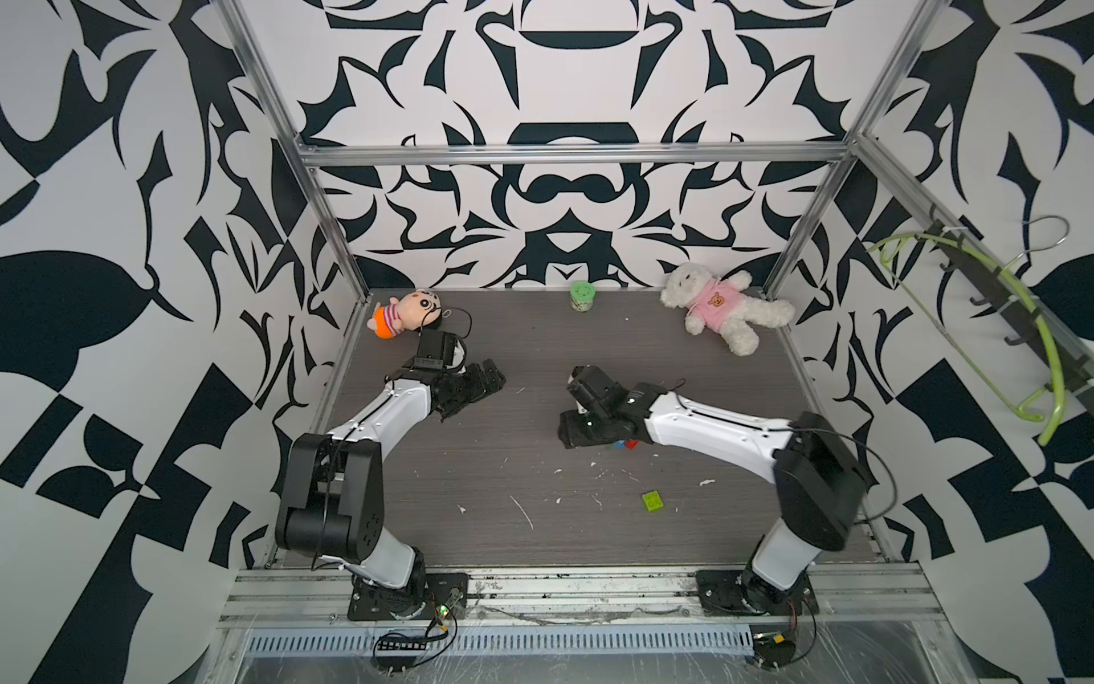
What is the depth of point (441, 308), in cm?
111.8
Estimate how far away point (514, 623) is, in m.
0.735
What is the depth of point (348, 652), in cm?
70.9
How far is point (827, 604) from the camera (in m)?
0.746
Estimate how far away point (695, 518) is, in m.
0.842
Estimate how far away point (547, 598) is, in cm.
76.7
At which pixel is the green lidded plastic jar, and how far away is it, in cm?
(582, 292), 115.5 cm
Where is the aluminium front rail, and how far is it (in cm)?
(861, 599), 75.1 cm
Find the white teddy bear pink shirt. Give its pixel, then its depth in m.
(719, 305), 1.085 m
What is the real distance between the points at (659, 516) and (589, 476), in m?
0.154
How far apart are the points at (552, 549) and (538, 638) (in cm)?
13.8
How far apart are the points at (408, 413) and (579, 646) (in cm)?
48.9
